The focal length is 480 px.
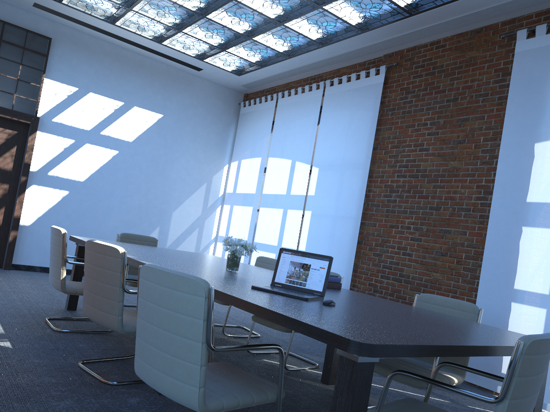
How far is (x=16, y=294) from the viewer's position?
559 centimetres

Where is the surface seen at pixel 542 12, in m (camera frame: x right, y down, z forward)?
(2.80, -2.23, 4.99)

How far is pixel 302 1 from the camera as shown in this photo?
5687mm

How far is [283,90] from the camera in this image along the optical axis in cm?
866

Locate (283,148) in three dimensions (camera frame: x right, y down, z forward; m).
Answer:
(0.14, -1.31, 8.19)

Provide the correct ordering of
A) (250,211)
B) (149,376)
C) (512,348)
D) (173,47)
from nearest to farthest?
(149,376)
(512,348)
(173,47)
(250,211)

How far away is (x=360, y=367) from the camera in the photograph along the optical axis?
1.84m

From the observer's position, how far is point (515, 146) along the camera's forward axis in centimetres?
492

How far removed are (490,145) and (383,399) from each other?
3.91m

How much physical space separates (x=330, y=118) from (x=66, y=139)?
4.31 meters

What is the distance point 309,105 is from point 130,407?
6.00 meters

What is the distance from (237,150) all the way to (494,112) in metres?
5.24

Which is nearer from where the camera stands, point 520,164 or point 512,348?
point 512,348

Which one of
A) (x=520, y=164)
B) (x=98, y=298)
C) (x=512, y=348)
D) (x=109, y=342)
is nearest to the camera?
(x=512, y=348)

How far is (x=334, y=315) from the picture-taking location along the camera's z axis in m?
2.36

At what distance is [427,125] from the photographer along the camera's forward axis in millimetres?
5937

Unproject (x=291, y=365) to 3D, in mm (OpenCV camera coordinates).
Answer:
(155, 1328, 4505)

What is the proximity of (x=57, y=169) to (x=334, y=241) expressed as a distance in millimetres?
4638

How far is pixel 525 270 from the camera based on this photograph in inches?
183

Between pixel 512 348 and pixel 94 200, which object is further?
pixel 94 200

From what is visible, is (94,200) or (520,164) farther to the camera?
(94,200)

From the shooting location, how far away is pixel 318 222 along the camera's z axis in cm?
717

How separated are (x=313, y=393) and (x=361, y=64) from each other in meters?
5.13
